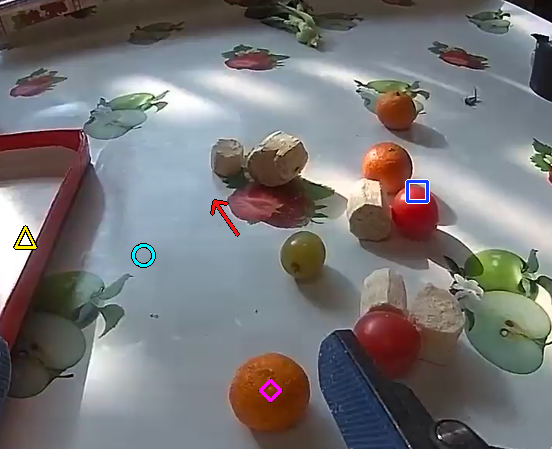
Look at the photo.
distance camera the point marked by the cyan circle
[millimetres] 287
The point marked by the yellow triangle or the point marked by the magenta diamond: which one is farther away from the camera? point marked by the yellow triangle
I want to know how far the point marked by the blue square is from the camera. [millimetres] 292
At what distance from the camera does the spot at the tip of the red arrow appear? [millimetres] 329
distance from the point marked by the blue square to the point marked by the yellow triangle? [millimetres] 265
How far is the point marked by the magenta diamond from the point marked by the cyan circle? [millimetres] 137
